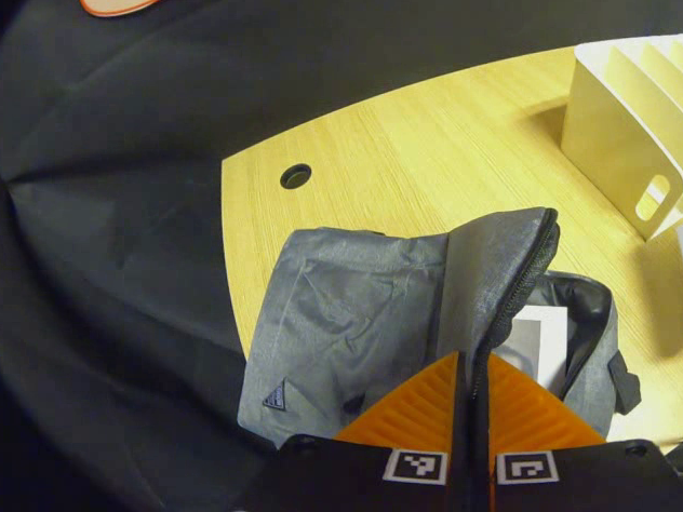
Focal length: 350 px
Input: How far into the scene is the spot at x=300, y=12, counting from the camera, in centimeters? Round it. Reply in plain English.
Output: The camera is separated from the spot at x=300, y=12 by 42 cm.
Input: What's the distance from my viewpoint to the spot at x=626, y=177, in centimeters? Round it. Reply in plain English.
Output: From the lens, the spot at x=626, y=177 is about 31 cm away.
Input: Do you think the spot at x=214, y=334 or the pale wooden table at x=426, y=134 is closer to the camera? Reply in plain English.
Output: Of the spot at x=214, y=334 and the pale wooden table at x=426, y=134, the camera is closer to the pale wooden table at x=426, y=134.
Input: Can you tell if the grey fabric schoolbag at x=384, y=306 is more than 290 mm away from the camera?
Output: Yes
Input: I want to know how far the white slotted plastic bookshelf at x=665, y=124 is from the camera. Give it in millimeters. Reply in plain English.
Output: From the lens, the white slotted plastic bookshelf at x=665, y=124 is about 266 mm away.
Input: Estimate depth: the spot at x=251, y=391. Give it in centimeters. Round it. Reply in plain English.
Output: The z-distance from the camera to the spot at x=251, y=391 is 37 cm.
